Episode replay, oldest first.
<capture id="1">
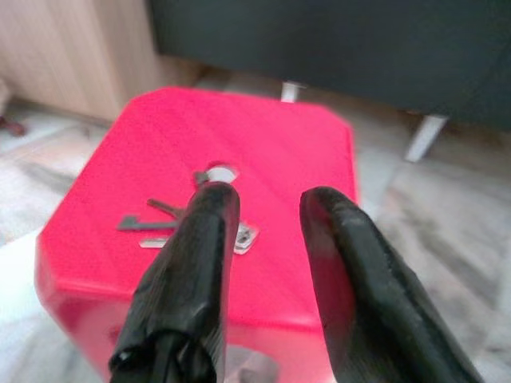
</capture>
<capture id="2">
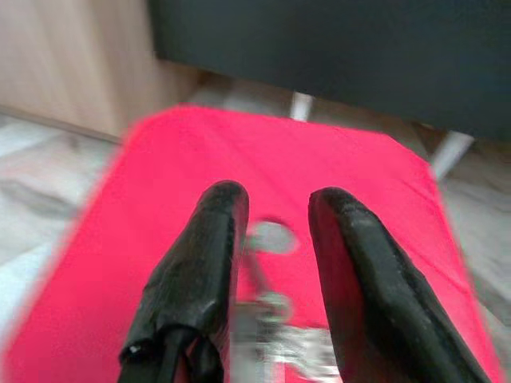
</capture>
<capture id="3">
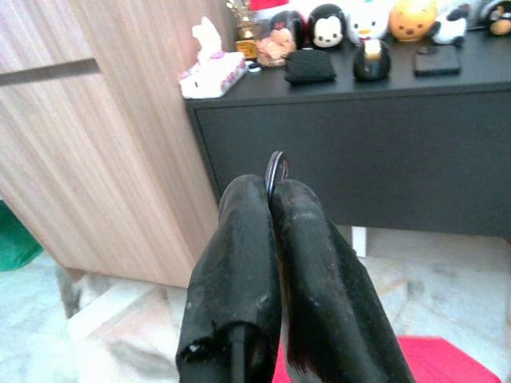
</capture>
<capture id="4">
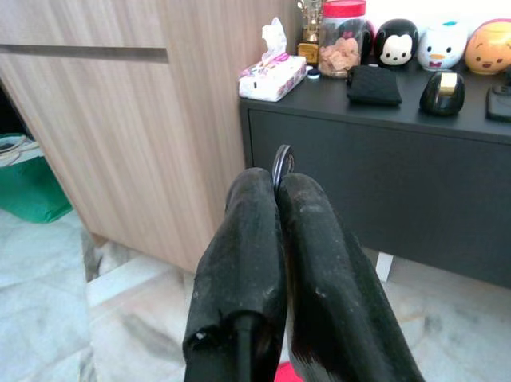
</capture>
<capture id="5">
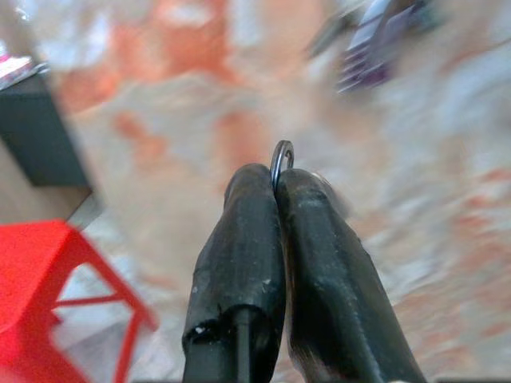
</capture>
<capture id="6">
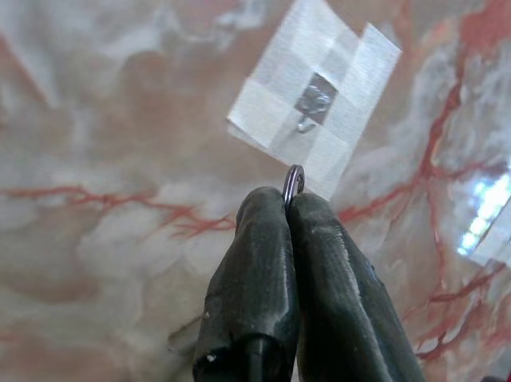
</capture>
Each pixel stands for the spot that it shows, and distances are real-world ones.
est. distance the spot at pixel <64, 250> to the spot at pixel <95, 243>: 1.6 cm.
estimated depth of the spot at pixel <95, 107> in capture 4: 70.0 cm.
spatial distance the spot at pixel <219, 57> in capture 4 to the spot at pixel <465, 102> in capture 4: 49.5 cm.
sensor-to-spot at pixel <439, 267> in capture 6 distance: 33.5 cm.
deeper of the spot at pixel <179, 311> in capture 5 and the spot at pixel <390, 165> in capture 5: The spot at pixel <179, 311> in capture 5.
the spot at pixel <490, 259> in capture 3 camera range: 90.0 cm.
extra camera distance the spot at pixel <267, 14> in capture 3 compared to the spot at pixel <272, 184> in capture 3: 68.7 cm.
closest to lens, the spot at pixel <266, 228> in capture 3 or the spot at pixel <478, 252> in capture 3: The spot at pixel <266, 228> in capture 3.
